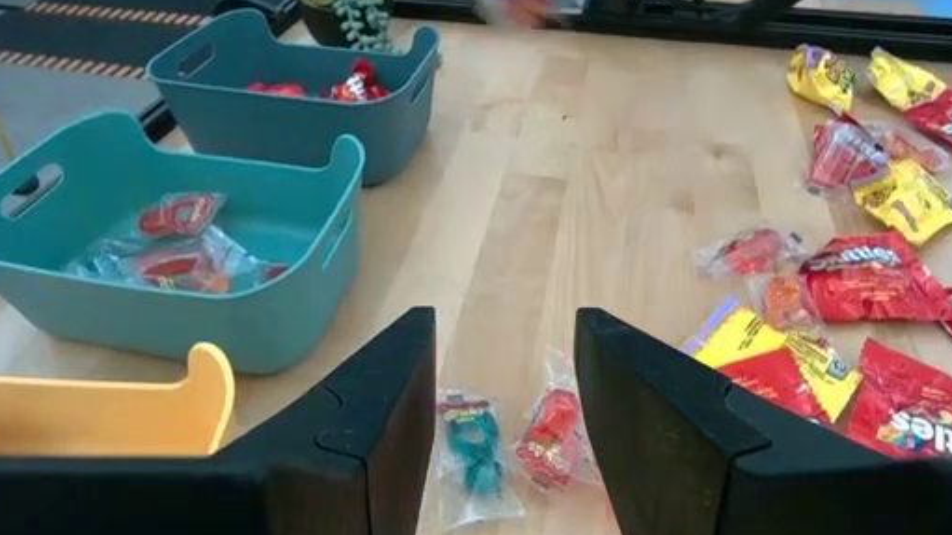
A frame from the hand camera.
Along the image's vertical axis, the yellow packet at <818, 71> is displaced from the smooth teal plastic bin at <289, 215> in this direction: up.
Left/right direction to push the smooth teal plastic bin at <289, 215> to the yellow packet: right.
